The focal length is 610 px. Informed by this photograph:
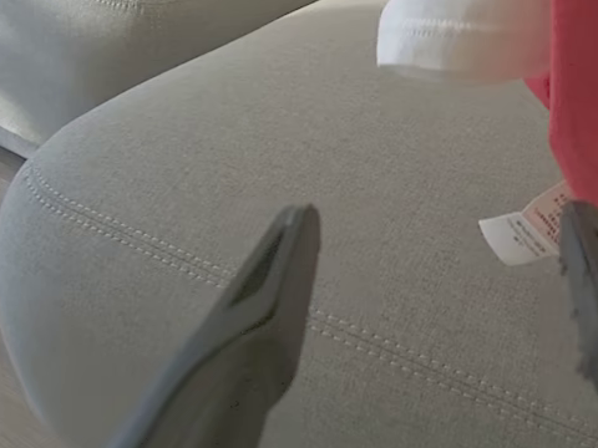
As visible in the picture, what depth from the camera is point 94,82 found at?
2.500 ft

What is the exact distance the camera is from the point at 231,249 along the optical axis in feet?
1.220

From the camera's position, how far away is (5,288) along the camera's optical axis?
47.3 cm

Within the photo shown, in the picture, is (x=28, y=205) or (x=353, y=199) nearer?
(x=353, y=199)

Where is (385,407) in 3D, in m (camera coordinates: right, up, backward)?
(0.043, -0.091, -0.318)

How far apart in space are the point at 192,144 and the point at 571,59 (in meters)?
0.316

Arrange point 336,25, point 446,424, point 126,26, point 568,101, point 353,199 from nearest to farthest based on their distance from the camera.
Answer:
point 568,101 → point 446,424 → point 353,199 → point 336,25 → point 126,26

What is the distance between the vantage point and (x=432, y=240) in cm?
34.5

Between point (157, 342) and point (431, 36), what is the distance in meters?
0.263

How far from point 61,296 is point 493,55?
0.332 meters

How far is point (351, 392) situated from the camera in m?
0.326

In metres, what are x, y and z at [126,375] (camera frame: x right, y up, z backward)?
(-0.100, -0.090, -0.420)

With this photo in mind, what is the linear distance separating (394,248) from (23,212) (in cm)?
24.8

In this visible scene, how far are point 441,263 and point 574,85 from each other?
7.68 inches

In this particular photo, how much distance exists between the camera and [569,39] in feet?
0.472

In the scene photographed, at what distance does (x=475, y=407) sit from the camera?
11.79 inches

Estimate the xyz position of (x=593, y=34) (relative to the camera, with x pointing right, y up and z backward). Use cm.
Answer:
(7.3, 4.8, -14.0)

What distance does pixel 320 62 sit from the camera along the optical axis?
50.0 cm

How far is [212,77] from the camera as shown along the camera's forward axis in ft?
1.648

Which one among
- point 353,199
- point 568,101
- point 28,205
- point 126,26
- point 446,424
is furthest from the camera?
point 126,26

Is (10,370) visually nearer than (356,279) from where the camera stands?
No

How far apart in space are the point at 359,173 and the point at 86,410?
0.247m

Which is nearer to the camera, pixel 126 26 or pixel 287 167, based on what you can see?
pixel 287 167
